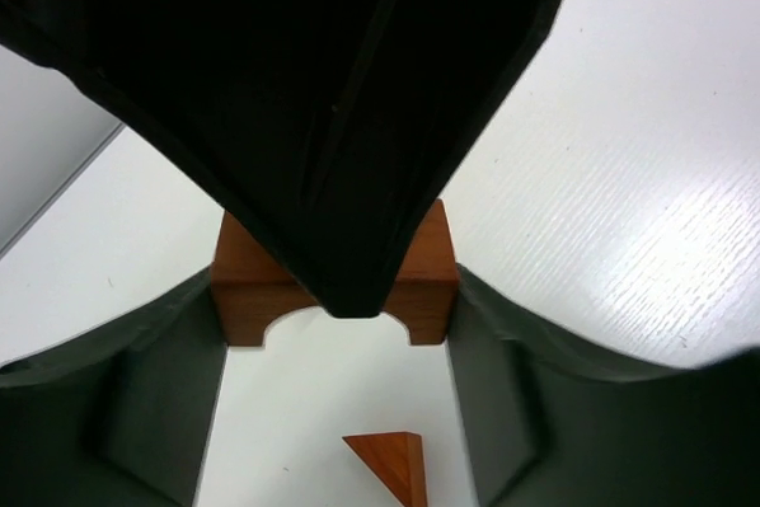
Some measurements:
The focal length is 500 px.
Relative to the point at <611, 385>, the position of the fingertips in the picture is higher.
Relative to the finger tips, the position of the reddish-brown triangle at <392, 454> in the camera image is lower.
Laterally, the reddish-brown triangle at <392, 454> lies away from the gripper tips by 26mm right.
